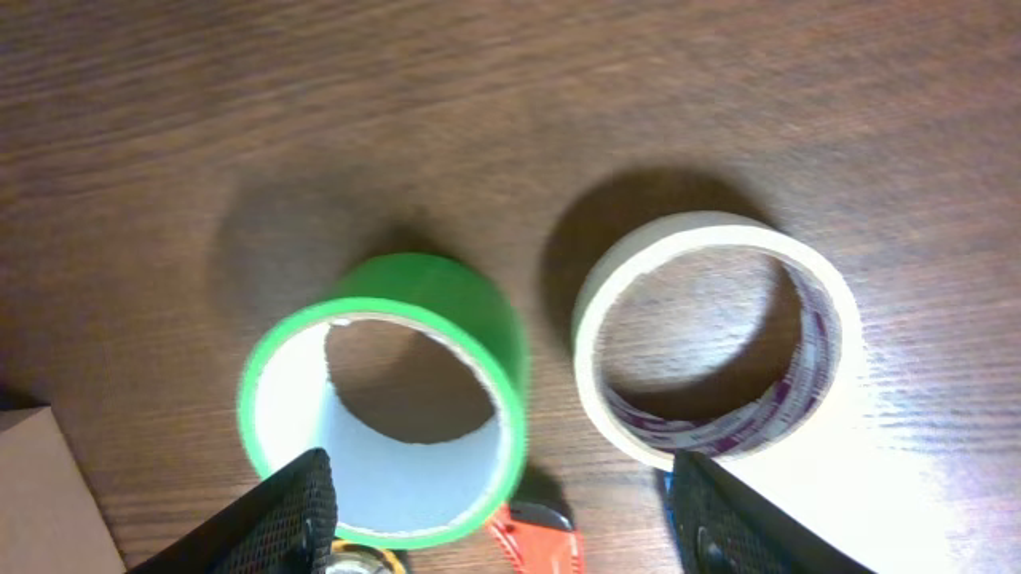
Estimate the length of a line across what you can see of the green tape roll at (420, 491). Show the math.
Actual span ≈ 8.6 cm
Opposite edges: (240, 401), (524, 401)
Span in pixels = 524 - 240 = 284 px
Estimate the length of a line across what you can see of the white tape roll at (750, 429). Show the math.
Actual span ≈ 8.8 cm
Opposite edges: (575, 362), (855, 305)
Span in pixels = √((855 - 575)² + (362 - 305)²) = 286 px
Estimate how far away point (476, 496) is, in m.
0.168
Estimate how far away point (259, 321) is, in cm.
20.5
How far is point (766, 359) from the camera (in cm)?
19.3
